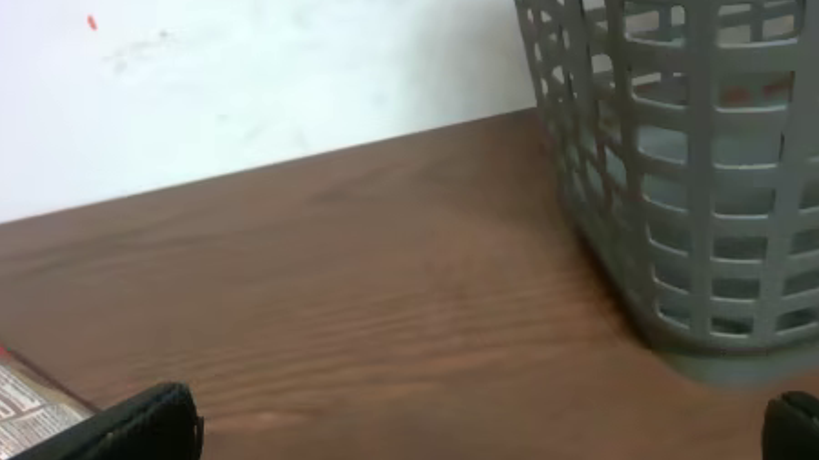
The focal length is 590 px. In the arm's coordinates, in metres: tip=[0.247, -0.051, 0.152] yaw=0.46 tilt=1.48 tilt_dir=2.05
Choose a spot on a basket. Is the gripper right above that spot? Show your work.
Basket: pixel (818, 106)
Where the gripper would land: below the image
Gap right in the image: about 0.110 m
Gap up in the image: about 0.115 m
Image right, in the arm's axes = (cos(yaw), sin(yaw)) = (cos(0.46), sin(0.46)) = (0.896, 0.444)
Image up, in the arm's axes = (-sin(yaw), cos(yaw)) = (-0.444, 0.896)
Move = gap right * image right + gap up * image up = 0.110 * (0.896, 0.444) + 0.115 * (-0.444, 0.896) = (0.048, 0.152) m
Goal = tip + move = (0.247, -0.051) + (0.048, 0.152) = (0.295, 0.101) m
Distance to move = sqrt(0.048^2 + 0.152^2) = 0.159 m
Lined up (within 0.02 m)? 0.159 >= 0.02, so no
